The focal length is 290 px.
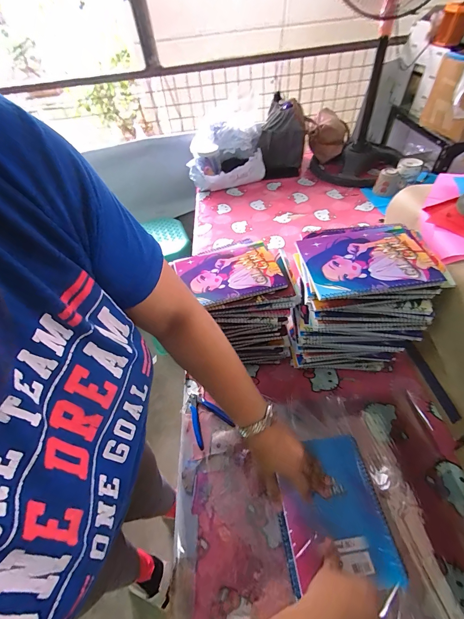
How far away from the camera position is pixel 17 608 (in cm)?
17.6

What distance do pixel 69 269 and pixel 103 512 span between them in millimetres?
207

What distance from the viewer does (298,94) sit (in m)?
1.290

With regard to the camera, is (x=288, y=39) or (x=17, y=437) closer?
(x=17, y=437)

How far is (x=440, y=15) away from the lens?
1.059 meters

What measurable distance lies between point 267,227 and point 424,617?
98.7 centimetres

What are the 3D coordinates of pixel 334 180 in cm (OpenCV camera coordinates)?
(44.2, -55.9, 123.7)

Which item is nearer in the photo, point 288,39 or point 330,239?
point 330,239

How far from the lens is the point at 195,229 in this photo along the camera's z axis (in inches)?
43.24

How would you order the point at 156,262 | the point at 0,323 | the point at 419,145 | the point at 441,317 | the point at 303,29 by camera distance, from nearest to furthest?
the point at 0,323
the point at 156,262
the point at 441,317
the point at 419,145
the point at 303,29

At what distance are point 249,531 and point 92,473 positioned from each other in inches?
14.39

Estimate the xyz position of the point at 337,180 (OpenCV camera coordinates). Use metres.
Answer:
(0.454, -0.555, 1.234)

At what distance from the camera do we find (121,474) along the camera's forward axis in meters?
0.278

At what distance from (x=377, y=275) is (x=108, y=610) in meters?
1.308

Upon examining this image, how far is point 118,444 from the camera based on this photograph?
280 mm

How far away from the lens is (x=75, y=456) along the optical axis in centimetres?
23.5

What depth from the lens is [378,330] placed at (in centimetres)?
52.4

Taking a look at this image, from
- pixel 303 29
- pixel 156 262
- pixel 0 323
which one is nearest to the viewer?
pixel 0 323

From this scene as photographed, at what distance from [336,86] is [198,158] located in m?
0.696

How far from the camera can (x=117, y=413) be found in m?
0.281

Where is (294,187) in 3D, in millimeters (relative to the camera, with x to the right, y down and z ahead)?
(270, -523, 1228)

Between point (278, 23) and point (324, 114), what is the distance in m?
1.315
